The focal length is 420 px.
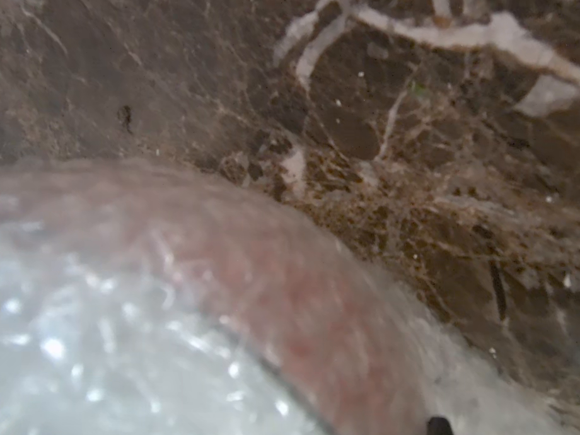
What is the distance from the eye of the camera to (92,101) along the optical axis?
7.04 inches

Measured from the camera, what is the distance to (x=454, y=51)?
0.312 feet

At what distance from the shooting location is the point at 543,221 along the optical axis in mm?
93

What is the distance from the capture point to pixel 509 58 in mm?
88

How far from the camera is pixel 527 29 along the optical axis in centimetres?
8.4

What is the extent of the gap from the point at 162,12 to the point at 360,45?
7.0 cm

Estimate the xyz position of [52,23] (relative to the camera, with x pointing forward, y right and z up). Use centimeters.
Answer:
(17.8, -8.1, 6.6)

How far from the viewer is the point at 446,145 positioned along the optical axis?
10.3 centimetres

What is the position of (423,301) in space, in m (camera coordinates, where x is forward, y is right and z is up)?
(0.120, 0.040, -0.023)

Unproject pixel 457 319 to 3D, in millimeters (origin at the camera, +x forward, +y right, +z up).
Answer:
(115, 48, -28)

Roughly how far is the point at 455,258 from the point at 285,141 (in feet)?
0.198

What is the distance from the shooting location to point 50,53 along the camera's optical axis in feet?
0.607

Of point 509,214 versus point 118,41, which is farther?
point 118,41

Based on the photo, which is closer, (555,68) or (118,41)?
(555,68)

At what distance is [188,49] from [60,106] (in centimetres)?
7.2

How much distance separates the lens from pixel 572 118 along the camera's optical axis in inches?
3.27

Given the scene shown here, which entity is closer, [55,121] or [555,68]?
[555,68]

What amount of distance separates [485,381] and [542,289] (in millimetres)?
33

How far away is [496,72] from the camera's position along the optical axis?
0.297 feet

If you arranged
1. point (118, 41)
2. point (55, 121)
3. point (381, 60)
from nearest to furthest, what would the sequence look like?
point (381, 60), point (118, 41), point (55, 121)

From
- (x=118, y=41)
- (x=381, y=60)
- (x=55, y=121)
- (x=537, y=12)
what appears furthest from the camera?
(x=55, y=121)

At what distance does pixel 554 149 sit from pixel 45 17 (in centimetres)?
18.0
